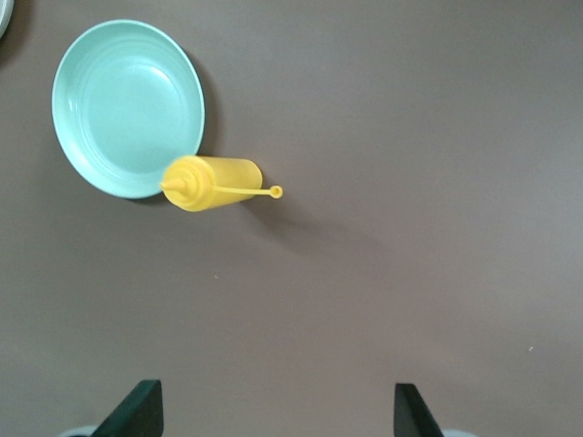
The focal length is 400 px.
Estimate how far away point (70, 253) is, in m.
0.541
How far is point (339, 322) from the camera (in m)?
0.481
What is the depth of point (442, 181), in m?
0.428
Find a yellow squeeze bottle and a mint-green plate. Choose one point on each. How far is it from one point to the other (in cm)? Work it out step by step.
Yellow squeeze bottle: pixel (208, 181), depth ≈ 33.4 cm
Mint-green plate: pixel (126, 107), depth ≈ 47.9 cm
Gap in the image plane ≈ 17.9 cm
Depth gap = 47.9 − 33.4 = 14.5 cm
Distance = √(gap in the image plane² + depth gap²) = √(17.9² + 14.5²) = 23.0 cm
